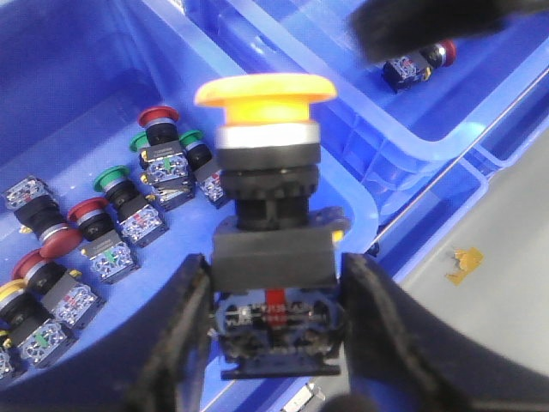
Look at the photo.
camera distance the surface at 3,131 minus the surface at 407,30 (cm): 22.7
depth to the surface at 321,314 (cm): 11.0
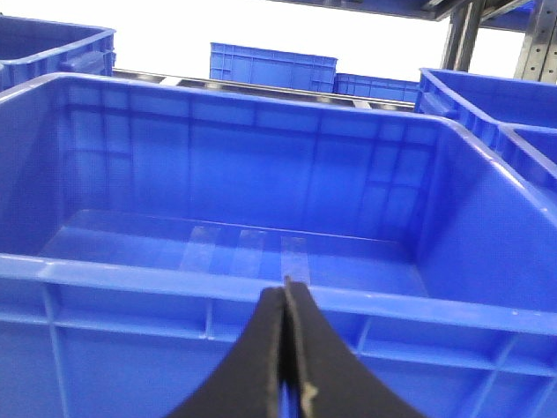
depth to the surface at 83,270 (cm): 18.5
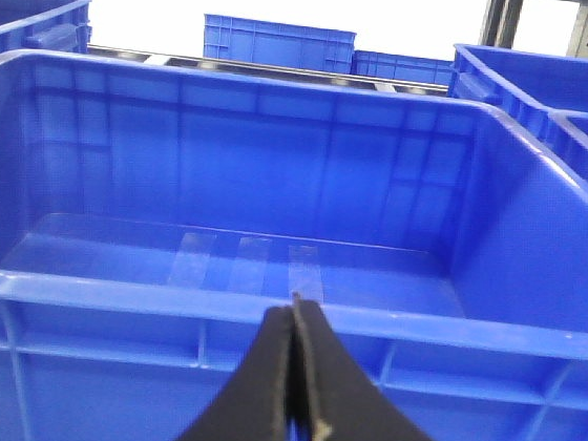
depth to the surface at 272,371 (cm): 8.5
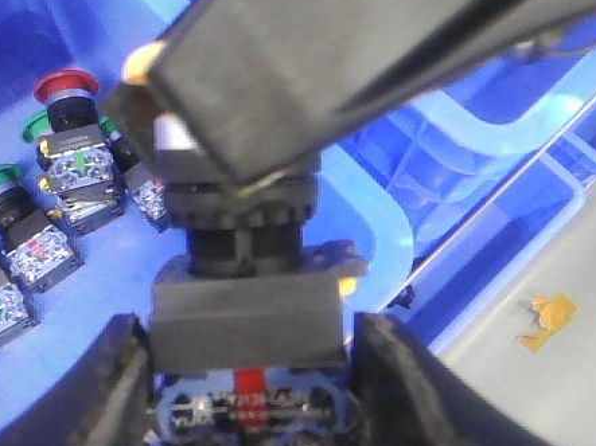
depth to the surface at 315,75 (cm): 8.6
